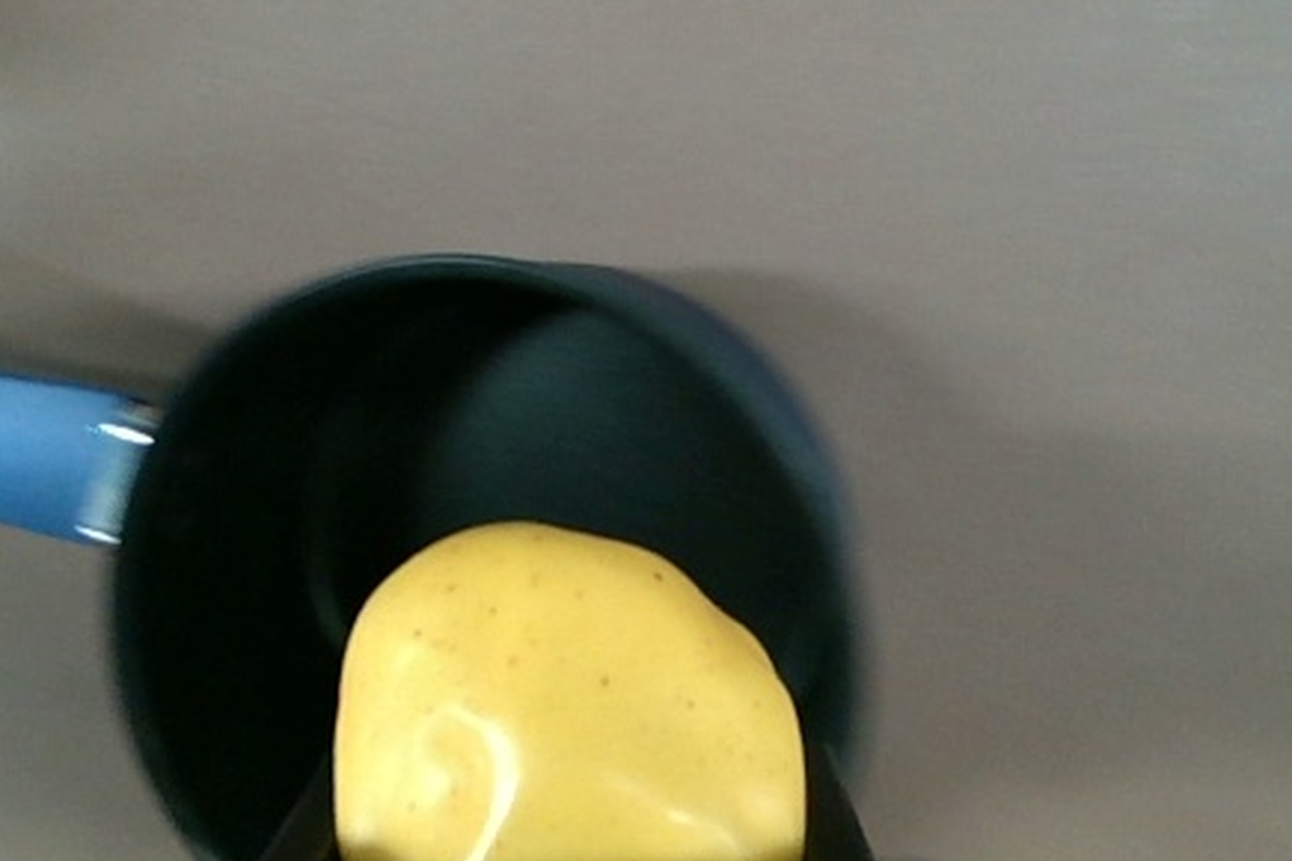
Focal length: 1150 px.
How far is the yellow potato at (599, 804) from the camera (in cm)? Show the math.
Physical size ≈ 5.4 cm
Opposite edges: (337, 804), (803, 804)
Apparent size = 803 − 337 = 466 px
Depth = focal length × physical size / apparent size = 1150 × 5.4 / 466 = 13.3 cm
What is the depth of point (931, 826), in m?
0.32
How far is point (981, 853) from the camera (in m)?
0.31
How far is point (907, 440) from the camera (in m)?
0.30
